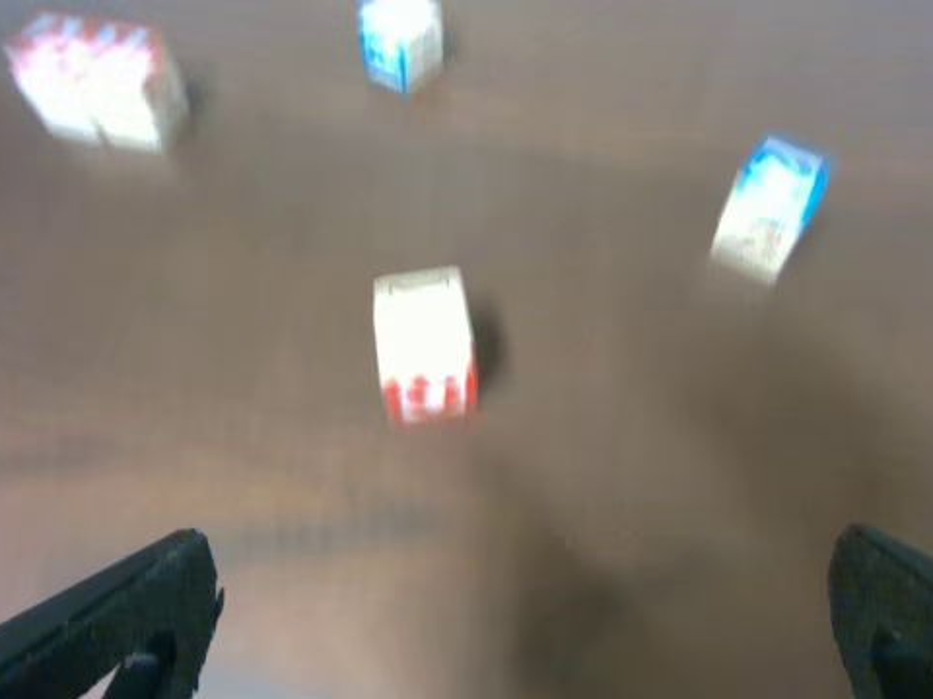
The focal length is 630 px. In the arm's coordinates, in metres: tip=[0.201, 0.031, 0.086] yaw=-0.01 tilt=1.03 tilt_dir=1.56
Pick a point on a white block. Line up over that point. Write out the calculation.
White block: pixel (409, 47)
Spot straight below the gripper: (511, 670)
Offset right in the picture ≈ -0.052 m
Offset up in the picture ≈ 0.268 m
Picture right, in the arm's axes = (cos(yaw), sin(yaw)) = (cos(-0.01), sin(-0.01)) = (1.000, -0.010)
Picture up, in the arm's axes = (-sin(yaw), cos(yaw)) = (0.010, 1.000)
Move = offset right × picture right + offset up × picture up = -0.052 × (1.000, -0.010) + 0.268 × (0.010, 1.000) = (-0.049, 0.269) m
Target = tip + move = (0.201, 0.031) + (-0.049, 0.269) = (0.152, 0.300) m
Length of the move = √((-0.049)² + 0.269²) = 0.273 m
Lined up before the move (within 0.02 m)? 0.273 ≥ 0.02, so no
